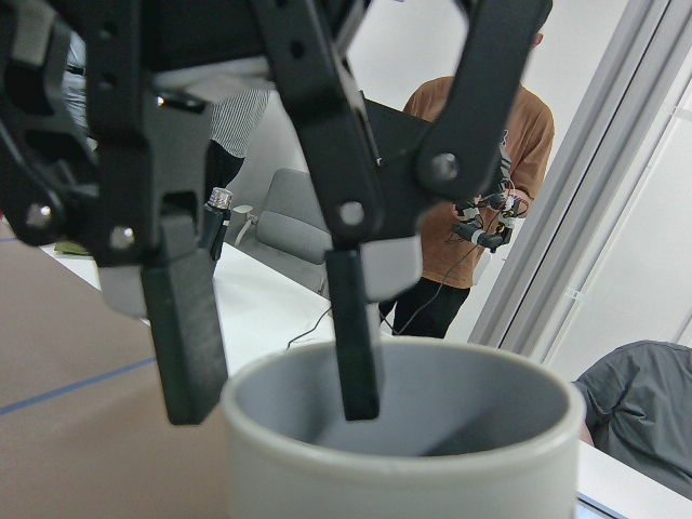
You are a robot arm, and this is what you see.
So which is further, the spot at (265,401) or the spot at (490,322)?
Answer:
The spot at (490,322)
Along the viewing direction, how far away is the spot at (470,72)?
Answer:
90 millimeters
Does the spot at (651,452) or the spot at (168,108) sit farther from the camera?
Answer:
The spot at (651,452)
Find the distance between the spot at (238,292) and the camera.
Answer:
1254 millimeters
I'd like the distance from the camera to the spot at (576,228).
Answer:
460 millimeters
